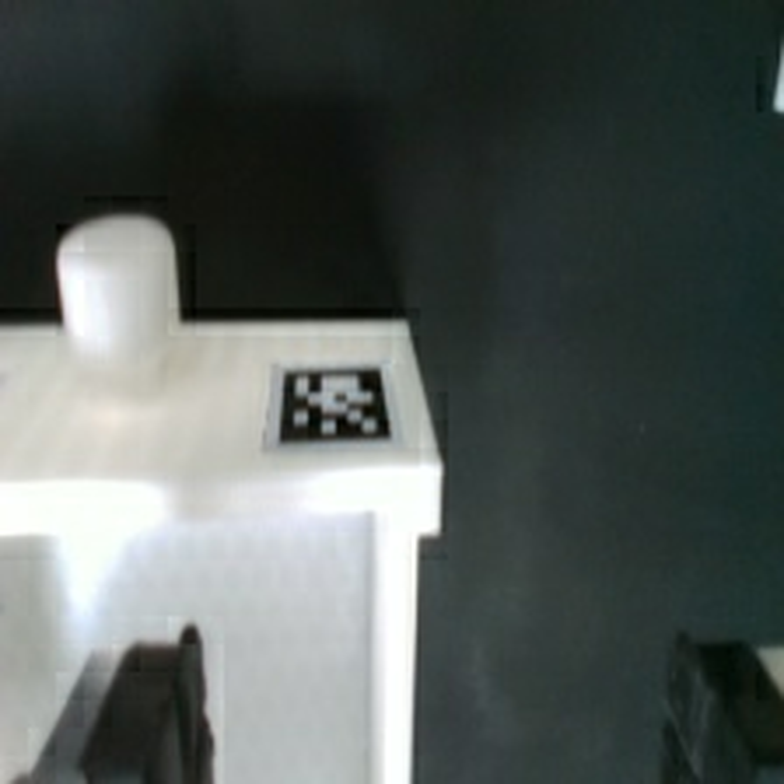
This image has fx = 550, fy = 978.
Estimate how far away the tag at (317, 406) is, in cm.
10.2
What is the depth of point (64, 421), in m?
0.099
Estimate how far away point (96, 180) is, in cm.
11.7
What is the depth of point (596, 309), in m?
0.138
